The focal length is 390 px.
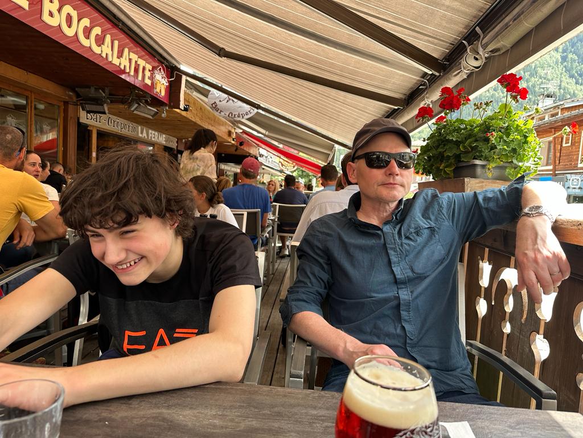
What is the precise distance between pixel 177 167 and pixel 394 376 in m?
1.17

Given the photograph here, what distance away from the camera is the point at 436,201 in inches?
70.2

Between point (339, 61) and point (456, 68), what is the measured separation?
1.58 m

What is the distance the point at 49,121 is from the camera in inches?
241

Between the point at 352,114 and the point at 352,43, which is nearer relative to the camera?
the point at 352,43

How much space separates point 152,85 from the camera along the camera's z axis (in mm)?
5133

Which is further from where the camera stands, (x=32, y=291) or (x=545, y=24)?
(x=545, y=24)

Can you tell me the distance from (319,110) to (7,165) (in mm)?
5047

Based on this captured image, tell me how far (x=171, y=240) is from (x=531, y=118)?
91.5 inches

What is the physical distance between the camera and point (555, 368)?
145cm

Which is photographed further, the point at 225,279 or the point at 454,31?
the point at 454,31

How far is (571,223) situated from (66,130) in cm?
716

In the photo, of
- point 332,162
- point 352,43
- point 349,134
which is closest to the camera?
point 352,43

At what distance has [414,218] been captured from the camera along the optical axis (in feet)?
5.74

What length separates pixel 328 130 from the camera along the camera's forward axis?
8648 mm

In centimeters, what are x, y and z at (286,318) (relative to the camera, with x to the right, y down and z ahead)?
(-2, 40, 156)

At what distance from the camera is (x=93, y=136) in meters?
7.52

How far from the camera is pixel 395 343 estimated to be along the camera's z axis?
1577mm

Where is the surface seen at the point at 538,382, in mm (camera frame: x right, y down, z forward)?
(710, 471, 1123)

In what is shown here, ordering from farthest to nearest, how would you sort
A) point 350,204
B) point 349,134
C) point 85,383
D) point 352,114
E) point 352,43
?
point 349,134
point 352,114
point 352,43
point 350,204
point 85,383

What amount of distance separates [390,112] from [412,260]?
4507 mm

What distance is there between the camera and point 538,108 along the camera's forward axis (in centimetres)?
234

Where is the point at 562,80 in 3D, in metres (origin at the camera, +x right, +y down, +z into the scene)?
(2.17, -1.11, 3.12)
